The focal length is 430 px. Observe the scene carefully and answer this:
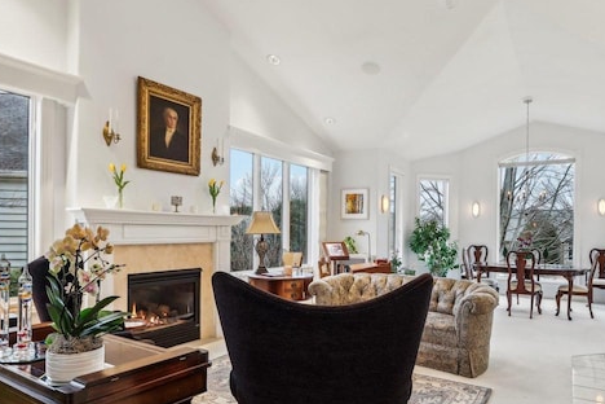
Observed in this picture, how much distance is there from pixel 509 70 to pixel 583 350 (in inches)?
145

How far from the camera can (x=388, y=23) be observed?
477 cm

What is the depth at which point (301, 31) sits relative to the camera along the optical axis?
507 centimetres

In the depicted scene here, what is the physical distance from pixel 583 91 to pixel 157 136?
18.4 ft

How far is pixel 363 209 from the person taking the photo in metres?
7.26

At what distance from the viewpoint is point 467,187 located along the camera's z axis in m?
8.84

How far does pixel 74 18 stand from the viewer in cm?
390

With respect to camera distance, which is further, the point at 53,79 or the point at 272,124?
the point at 272,124

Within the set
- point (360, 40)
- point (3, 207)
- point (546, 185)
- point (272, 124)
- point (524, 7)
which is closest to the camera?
point (3, 207)

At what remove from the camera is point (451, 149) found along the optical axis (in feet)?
28.5

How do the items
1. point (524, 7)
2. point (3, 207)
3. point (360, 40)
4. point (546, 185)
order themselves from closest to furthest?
1. point (3, 207)
2. point (524, 7)
3. point (360, 40)
4. point (546, 185)

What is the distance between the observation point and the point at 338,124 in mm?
6811

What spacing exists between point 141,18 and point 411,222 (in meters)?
6.18

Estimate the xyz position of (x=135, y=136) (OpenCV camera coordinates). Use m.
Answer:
(-1.60, -0.62, 4.29)

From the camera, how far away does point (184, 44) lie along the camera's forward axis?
475 cm

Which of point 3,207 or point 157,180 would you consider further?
point 157,180

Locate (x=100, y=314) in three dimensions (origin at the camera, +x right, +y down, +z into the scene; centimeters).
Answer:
(-86, 48, 186)

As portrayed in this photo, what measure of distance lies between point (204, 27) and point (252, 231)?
2.34 m

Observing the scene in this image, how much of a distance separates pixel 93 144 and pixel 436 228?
254 inches

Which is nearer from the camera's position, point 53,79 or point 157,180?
point 53,79

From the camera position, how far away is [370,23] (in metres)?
4.79

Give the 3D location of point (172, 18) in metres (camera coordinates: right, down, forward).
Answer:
(-1.33, -1.88, 4.64)

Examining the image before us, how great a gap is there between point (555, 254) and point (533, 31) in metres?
5.01
